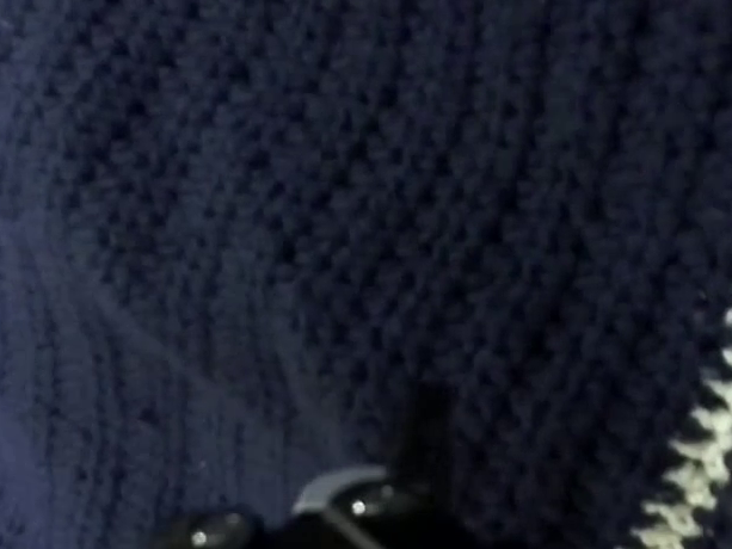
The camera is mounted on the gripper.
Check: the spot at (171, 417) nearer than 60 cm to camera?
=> Yes.
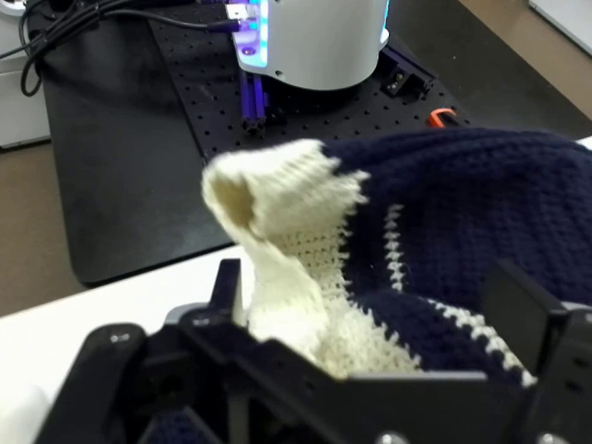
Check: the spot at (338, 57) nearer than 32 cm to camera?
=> No.
